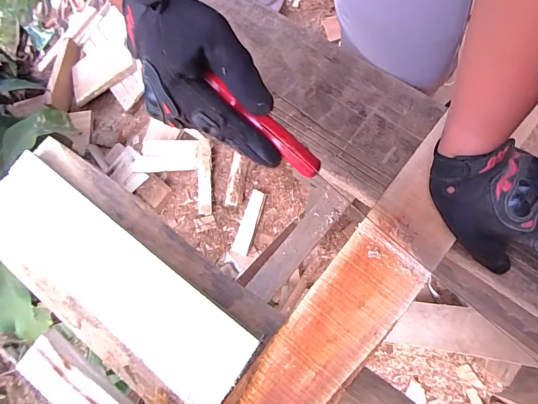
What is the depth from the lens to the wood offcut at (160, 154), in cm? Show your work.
Edge pixels: (134, 157), (197, 156)
Physical size across the line of sight ~ 20.6 cm
Size in the image = sqrt((197 - 134)**2 + (157 - 156)**2) = 63 px
Focal length ~ 340 px
Distance = focal length * physical size / size in the image = 340 * 20.6 / 63 = 111.2 cm
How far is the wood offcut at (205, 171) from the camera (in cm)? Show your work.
Edge pixels: (204, 137), (204, 215)
Physical size across the line of sight ~ 24.9 cm
Size in the image = 215 - 137 = 78 px
Distance = focal length * physical size / size in the image = 340 * 24.9 / 78 = 108.5 cm
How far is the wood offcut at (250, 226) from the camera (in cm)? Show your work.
Edge pixels: (260, 191), (238, 254)
Physical size across the line of sight ~ 21.6 cm
Size in the image = sqrt((260 - 238)**2 + (254 - 191)**2) = 67 px
Distance = focal length * physical size / size in the image = 340 * 21.6 / 67 = 109.6 cm
